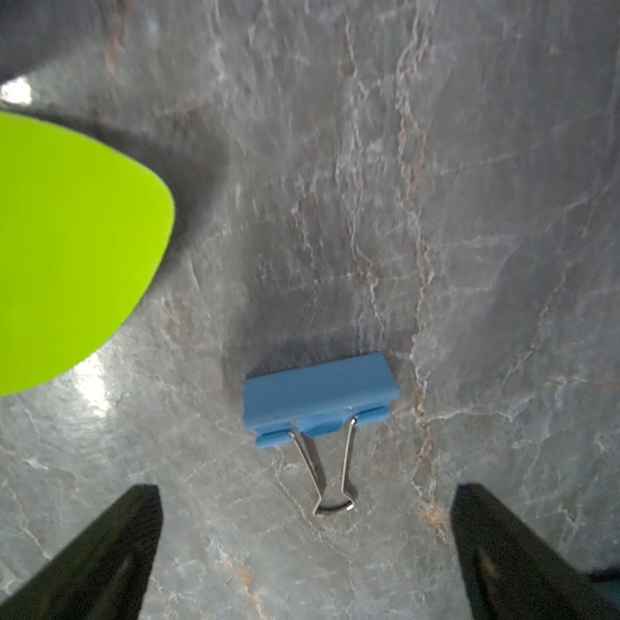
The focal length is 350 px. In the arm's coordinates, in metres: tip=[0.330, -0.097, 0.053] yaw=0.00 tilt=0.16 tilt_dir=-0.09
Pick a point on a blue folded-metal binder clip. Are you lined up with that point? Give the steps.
Blue folded-metal binder clip: at (304, 401)
Spot straight below the gripper: (288, 427)
Offset right in the image ≈ 0.005 m
Offset up in the image ≈ 0.010 m
Image right, in the arm's axes = (cos(yaw), sin(yaw)) = (cos(0.00), sin(0.00)) = (1.000, 0.000)
Image up, in the arm's axes = (-sin(yaw), cos(yaw)) = (0.000, 1.000)
Move = offset right · image right + offset up · image up = 0.005 · (1.000, 0.000) + 0.010 · (0.000, 1.000) = (0.005, 0.010) m
Goal = tip + move = (0.330, -0.097) + (0.005, 0.010) = (0.335, -0.087) m
Length of the move = √(0.005² + 0.010²) = 0.011 m
Lined up (within 0.02 m)? 0.011 < 0.02, so yes
